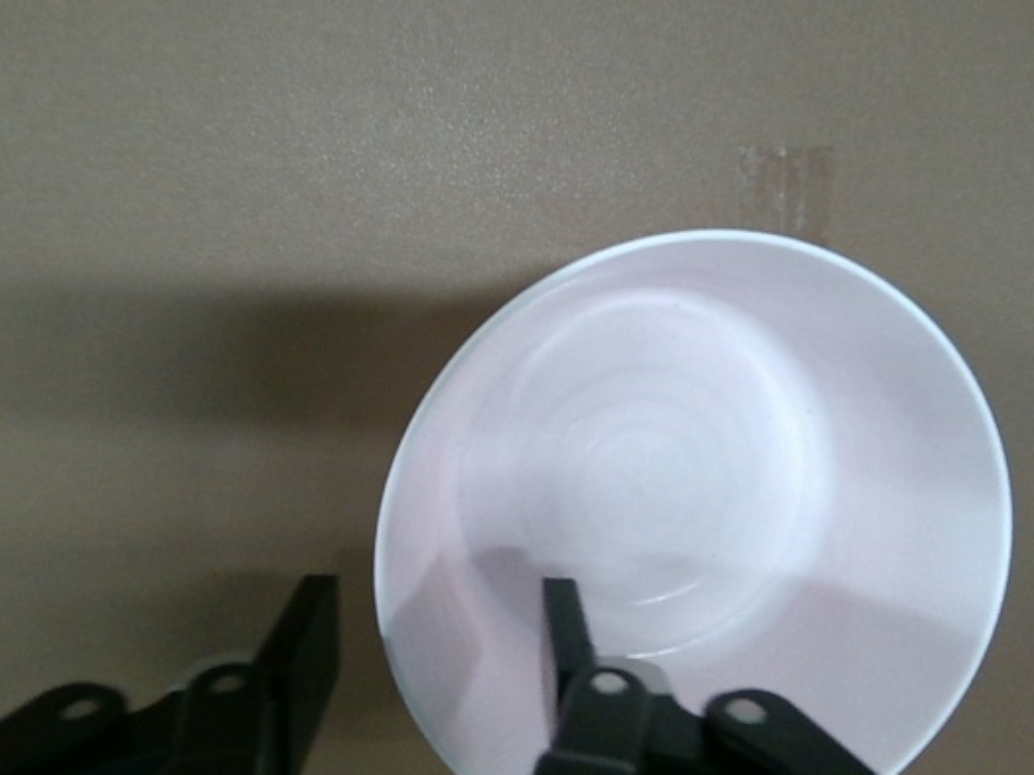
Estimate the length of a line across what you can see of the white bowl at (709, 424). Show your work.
True span ~ 12.0 cm
Edge pixels: (380, 523), (1007, 493)
Apparent span = sqrt((1007 - 380)**2 + (523 - 493)**2) = 628 px
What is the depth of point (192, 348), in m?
0.167
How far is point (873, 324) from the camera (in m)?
0.149
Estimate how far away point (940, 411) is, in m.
0.150
